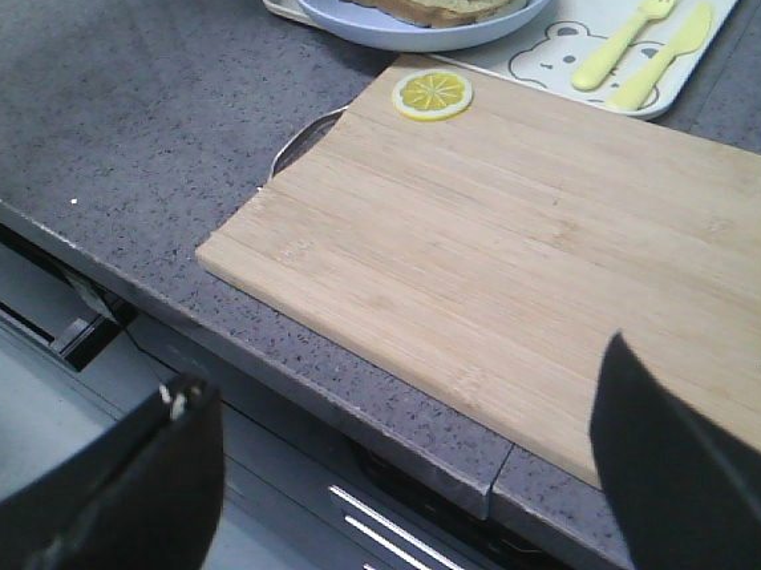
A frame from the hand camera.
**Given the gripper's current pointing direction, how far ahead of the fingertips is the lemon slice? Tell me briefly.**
Something like 381 mm.

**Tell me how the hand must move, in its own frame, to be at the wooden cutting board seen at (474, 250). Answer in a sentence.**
Move the gripper 45 mm right, 71 mm down and 256 mm forward.

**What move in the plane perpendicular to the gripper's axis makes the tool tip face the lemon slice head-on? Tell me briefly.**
23 mm right and 0 mm up.

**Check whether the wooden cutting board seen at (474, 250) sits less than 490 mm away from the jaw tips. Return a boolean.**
true

